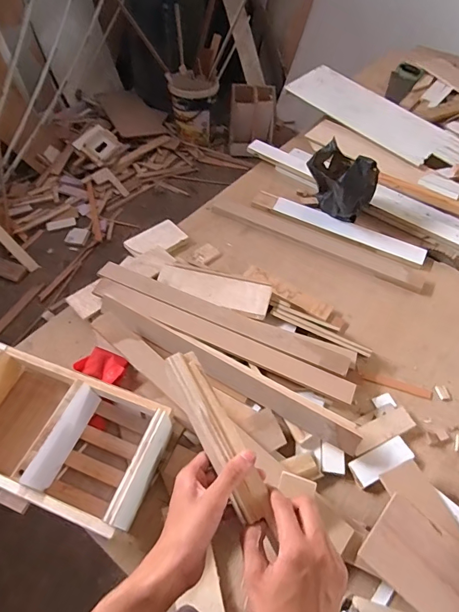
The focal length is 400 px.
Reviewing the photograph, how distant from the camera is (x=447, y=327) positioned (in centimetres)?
96.4

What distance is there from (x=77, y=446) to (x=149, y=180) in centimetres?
199.5

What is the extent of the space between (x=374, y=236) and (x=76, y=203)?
1764 mm

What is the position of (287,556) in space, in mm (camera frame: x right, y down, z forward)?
(51, 219, 354)

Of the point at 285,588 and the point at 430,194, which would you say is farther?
the point at 430,194

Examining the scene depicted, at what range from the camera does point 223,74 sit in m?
2.541

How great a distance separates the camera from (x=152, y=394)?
77.7 cm

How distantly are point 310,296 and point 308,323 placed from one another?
0.093 m

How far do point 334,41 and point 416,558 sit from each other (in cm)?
265.0

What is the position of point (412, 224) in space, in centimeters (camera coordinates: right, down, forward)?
(51.7, -23.1, 114.0)

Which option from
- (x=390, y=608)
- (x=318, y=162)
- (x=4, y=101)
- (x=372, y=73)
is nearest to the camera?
(x=390, y=608)

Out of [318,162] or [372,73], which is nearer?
[318,162]

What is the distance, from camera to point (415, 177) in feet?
4.012

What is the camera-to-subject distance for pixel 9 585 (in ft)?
3.999

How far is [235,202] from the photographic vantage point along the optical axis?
3.921 feet

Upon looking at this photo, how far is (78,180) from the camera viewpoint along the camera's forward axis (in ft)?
7.741

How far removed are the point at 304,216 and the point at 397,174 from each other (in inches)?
12.89

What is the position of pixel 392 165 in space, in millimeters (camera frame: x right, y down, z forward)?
(509, -439, 1261)

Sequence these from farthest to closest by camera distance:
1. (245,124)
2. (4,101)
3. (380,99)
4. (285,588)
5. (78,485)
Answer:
1. (245,124)
2. (4,101)
3. (380,99)
4. (78,485)
5. (285,588)

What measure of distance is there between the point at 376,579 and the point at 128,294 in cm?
71.4

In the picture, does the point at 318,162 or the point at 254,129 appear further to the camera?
the point at 254,129

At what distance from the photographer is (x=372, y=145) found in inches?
51.64

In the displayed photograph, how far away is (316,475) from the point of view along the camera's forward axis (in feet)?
2.389
